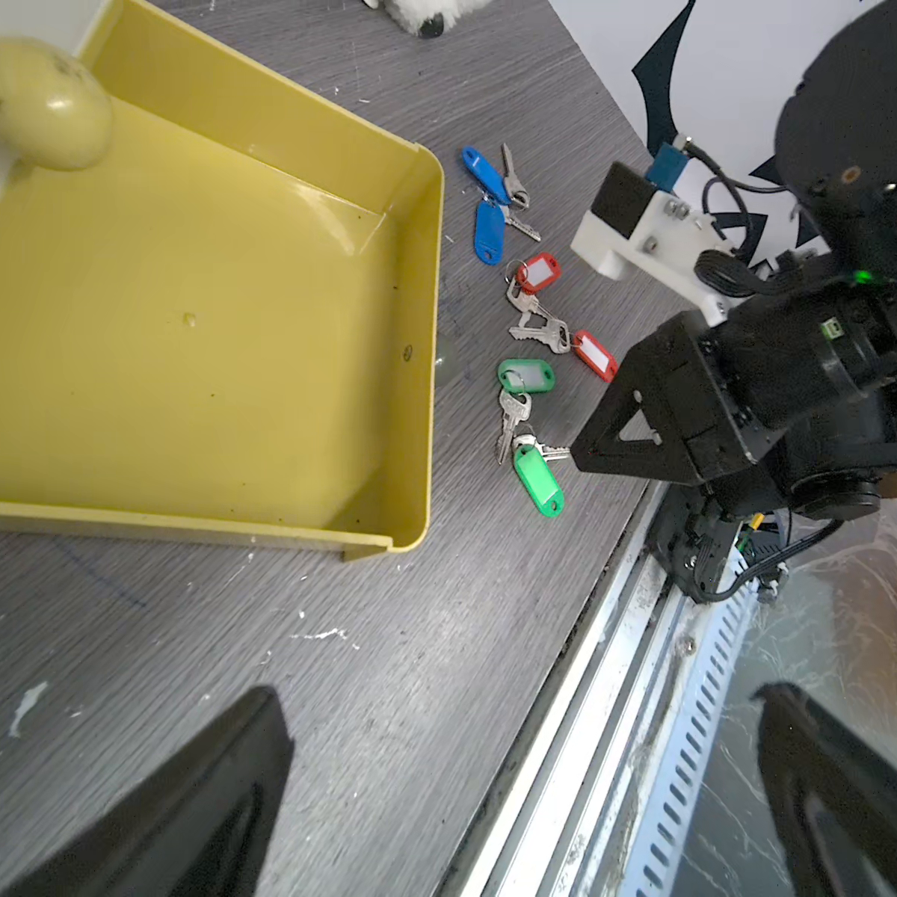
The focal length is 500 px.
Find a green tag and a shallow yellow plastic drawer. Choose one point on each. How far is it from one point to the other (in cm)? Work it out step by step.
Green tag: pixel (532, 469), depth ~ 32.6 cm
Shallow yellow plastic drawer: pixel (168, 371), depth ~ 22.4 cm
Gap in the image plane ~ 17.4 cm
Depth gap = 32.6 - 22.4 = 10.2 cm
Straight-line distance = sqrt(gap in the image plane**2 + depth gap**2) = sqrt(17.4**2 + 10.2**2) = 20.2 cm
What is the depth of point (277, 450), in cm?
24.1
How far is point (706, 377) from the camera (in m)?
0.201
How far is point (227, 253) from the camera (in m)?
0.253
